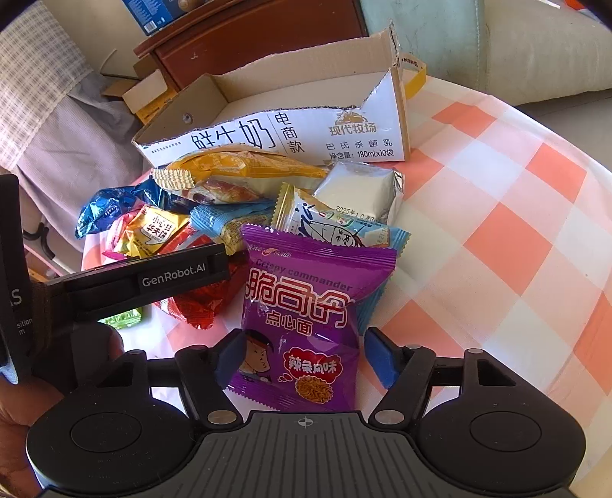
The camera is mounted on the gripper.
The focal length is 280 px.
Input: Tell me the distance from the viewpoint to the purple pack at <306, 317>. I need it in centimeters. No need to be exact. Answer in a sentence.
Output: It's about 13 cm away.
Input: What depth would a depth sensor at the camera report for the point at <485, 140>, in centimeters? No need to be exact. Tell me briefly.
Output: Somewhere near 21 cm.
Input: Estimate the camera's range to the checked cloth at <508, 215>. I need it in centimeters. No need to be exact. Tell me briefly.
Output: Somewhere near 18 cm.
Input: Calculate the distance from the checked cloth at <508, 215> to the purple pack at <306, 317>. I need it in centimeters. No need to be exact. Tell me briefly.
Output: approx 17 cm
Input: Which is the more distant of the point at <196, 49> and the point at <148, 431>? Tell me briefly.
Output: The point at <196, 49>, by depth.
